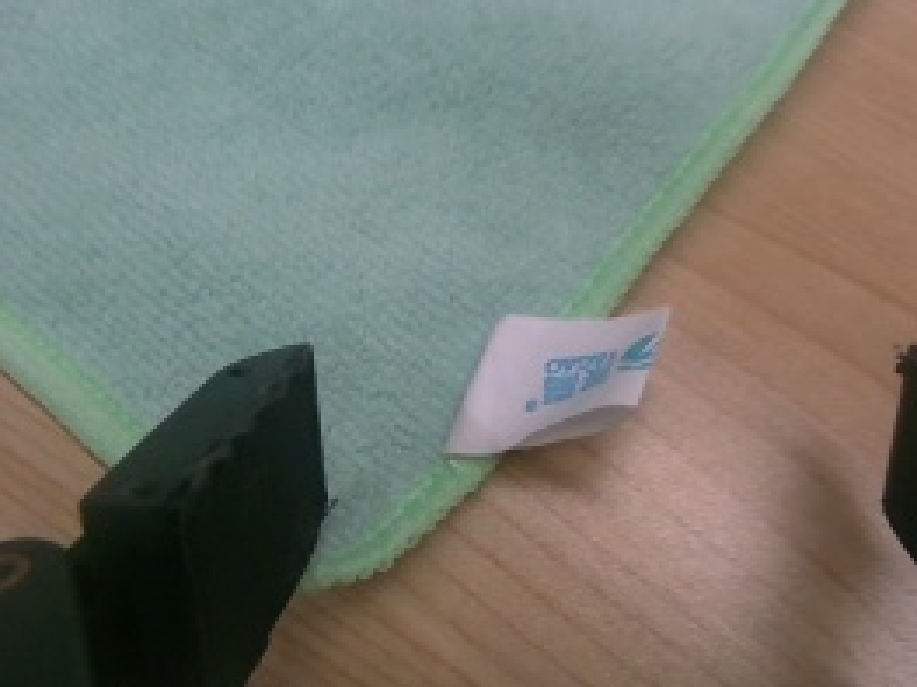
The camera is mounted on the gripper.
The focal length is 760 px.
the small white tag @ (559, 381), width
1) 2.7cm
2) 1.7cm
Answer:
1)
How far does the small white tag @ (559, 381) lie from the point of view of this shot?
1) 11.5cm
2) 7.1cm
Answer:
1)
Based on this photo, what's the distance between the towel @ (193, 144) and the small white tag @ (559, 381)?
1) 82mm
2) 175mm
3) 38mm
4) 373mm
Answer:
1)
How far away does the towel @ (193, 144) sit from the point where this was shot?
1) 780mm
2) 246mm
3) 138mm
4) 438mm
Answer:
3)
